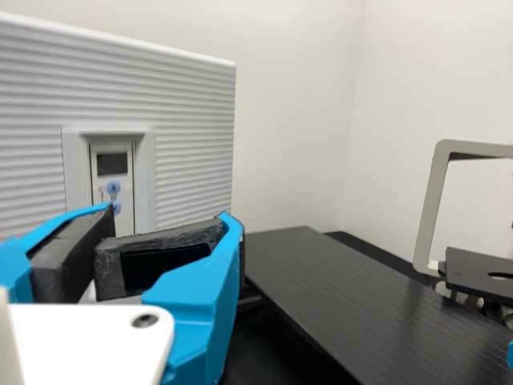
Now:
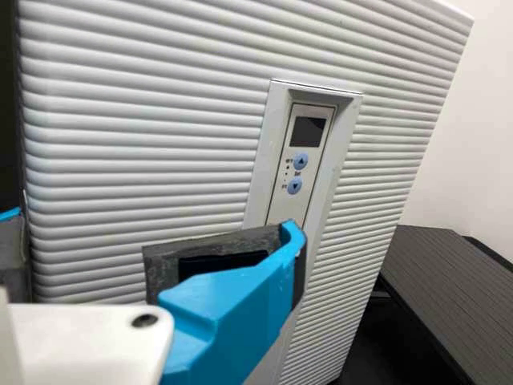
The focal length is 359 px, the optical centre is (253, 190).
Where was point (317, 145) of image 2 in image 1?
[126, 173]
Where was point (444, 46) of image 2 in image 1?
[215, 85]
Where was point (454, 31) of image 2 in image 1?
[220, 75]
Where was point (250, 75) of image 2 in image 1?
[39, 127]
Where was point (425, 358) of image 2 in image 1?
[301, 339]
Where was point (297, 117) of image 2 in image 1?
[98, 154]
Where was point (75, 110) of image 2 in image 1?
out of view
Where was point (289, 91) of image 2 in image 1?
[82, 134]
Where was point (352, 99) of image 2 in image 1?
[144, 133]
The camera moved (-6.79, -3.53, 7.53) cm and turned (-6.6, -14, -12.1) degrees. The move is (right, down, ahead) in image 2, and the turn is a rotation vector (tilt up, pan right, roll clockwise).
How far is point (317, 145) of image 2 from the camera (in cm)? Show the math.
Match in image 1: (126, 173)
Lens distortion: small
With the camera's turn undone = (126, 173) rotated by (6.6, 14, 12.1) degrees = (227, 117)
Disparity in x = 227 - 317 = -90 px
Pixels from centre = 227 - 253 = -26 px
Depth = (focal length × move right - pixels from centre × move ahead) / disparity = (359 × (-6.79) - (-26) × 7.53) / (-90) = (-2437.61 - (-195.78)) / (-90) = -2241.83 / (-90) = 24.9 cm
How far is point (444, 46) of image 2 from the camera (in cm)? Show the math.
Match in image 1: (215, 85)
Lens distortion: small
With the camera's turn undone = (215, 85) rotated by (6.6, 14, 12.1) degrees = (332, 40)
Disparity in x = 332 - 444 = -112 px
Pixels from centre = 332 - 253 = 79 px
Depth = (focal length × move right - pixels from centre × move ahead) / disparity = (359 × (-6.79) - 79 × 7.53) / (-112) = (-2437.61 - 594.87) / (-112) = -3032.48 / (-112) = 27.1 cm
